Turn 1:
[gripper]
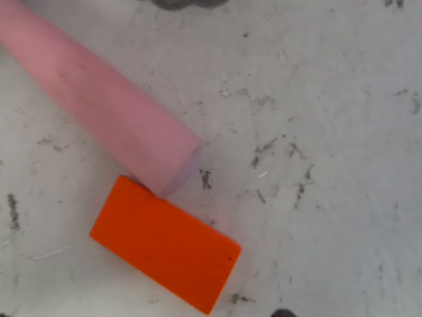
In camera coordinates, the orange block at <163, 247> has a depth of 0.12 meters.
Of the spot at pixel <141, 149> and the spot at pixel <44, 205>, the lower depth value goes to the spot at pixel <141, 149>.
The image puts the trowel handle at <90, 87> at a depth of 0.11 meters.
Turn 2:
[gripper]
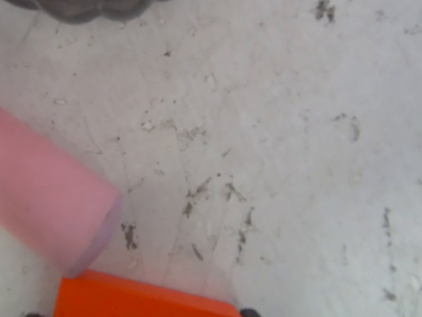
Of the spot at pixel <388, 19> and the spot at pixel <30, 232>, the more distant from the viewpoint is the spot at pixel <388, 19>.
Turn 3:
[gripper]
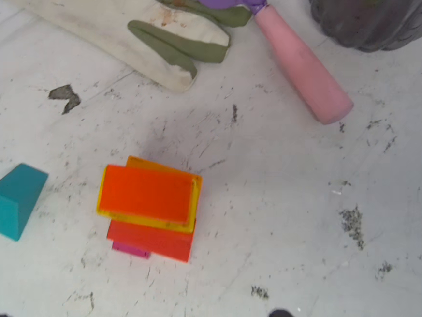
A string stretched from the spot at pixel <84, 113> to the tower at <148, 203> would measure 0.14 meters.
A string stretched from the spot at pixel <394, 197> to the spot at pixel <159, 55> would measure 0.21 meters.
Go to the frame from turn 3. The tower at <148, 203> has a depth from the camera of 0.18 meters.
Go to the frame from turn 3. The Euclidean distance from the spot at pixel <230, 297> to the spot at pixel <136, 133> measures 0.14 meters.
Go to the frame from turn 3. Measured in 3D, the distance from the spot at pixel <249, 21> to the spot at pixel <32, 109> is 0.22 meters.
